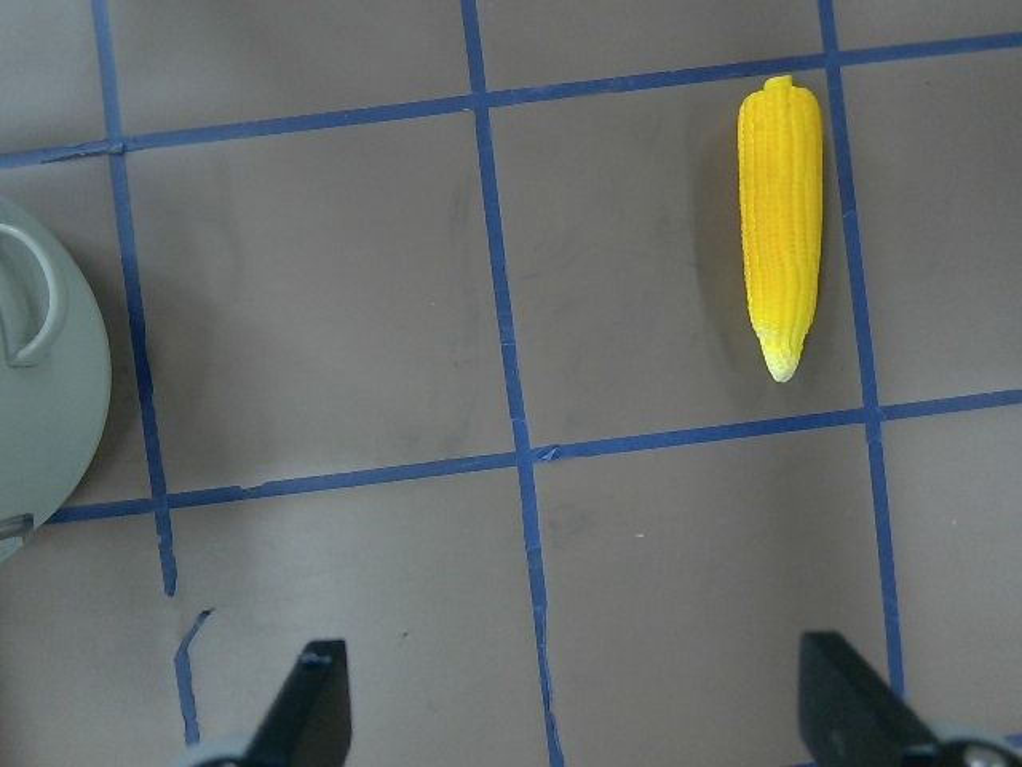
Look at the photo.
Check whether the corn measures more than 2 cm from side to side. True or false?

True.

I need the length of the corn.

About 18.7 cm.

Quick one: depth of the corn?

About 44.7 cm.

